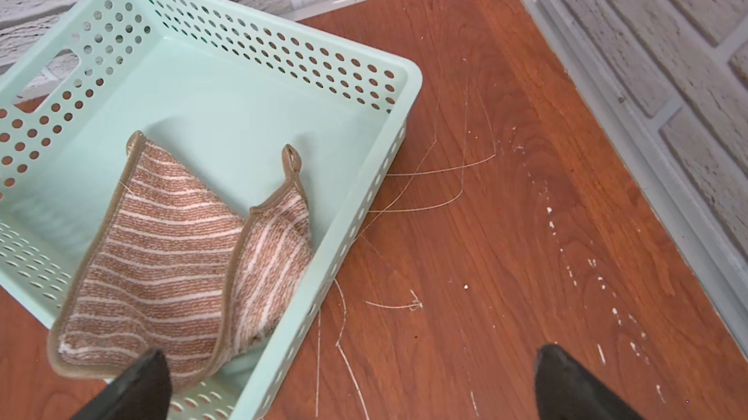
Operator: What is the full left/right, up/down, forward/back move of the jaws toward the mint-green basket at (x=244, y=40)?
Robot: Left 11.7cm, up 2.1cm, forward 31.0cm.
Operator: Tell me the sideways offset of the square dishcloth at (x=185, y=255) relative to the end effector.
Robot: Left 14.4cm.
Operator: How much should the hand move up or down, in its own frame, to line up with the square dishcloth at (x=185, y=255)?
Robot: Down 11.4cm.
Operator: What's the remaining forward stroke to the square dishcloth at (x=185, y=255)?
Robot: 17.6cm.
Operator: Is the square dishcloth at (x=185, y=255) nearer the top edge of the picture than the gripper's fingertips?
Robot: Yes.
